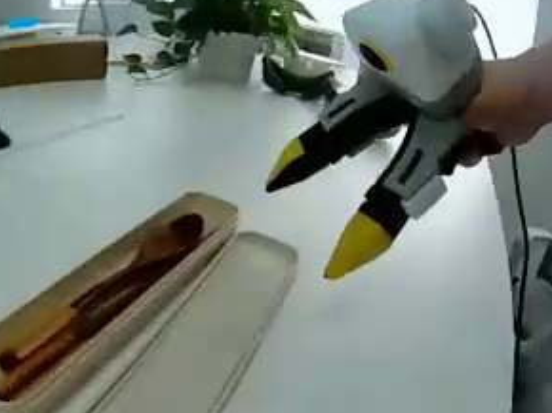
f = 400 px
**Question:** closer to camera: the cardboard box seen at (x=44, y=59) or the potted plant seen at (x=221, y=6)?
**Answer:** The cardboard box

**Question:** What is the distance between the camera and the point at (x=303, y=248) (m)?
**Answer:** 0.343 meters

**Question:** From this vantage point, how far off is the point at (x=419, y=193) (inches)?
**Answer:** 9.3 inches

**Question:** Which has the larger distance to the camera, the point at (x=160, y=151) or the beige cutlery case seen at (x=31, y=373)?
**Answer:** The point at (x=160, y=151)

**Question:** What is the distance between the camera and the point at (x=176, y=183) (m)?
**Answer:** 0.396 meters

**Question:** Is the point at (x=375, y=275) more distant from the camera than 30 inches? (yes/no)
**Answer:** No

